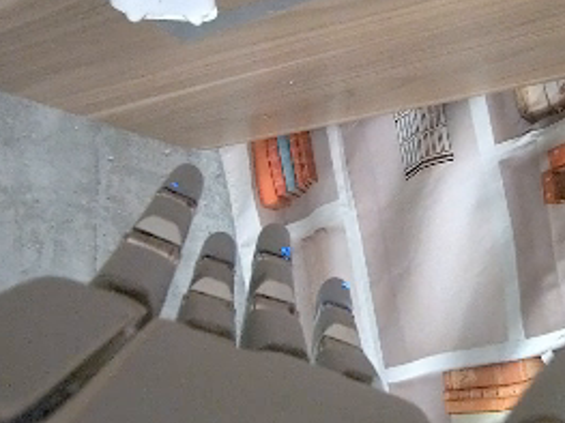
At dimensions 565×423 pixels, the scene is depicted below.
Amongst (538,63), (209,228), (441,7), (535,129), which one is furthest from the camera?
(209,228)

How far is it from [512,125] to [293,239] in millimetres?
298

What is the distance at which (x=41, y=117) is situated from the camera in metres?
0.513

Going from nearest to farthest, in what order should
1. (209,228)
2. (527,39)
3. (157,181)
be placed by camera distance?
1. (527,39)
2. (157,181)
3. (209,228)

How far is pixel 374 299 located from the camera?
565mm

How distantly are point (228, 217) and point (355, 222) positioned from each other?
8.25 inches

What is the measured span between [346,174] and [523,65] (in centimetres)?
23.1

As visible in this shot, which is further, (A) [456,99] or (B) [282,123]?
(B) [282,123]

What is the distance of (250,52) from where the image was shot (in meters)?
0.402

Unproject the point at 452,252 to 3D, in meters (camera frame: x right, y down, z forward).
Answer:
(0.196, 0.044, 0.526)

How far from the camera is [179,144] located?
653 millimetres

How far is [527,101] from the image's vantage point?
49.1 cm

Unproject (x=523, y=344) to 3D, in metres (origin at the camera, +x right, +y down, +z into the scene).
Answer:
(0.252, 0.129, 0.467)

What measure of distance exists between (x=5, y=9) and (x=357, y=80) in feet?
0.907

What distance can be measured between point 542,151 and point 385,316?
0.243m

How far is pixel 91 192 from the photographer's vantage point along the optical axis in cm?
55.0

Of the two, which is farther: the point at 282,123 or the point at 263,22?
the point at 282,123

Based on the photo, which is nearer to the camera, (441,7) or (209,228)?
(441,7)

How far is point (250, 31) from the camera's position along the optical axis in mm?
372

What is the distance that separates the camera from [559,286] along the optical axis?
17.81 inches

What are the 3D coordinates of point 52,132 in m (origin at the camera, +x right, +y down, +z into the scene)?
(-0.229, -0.072, 0.520)

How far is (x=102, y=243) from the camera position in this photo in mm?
556

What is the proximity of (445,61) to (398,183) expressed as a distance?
172mm
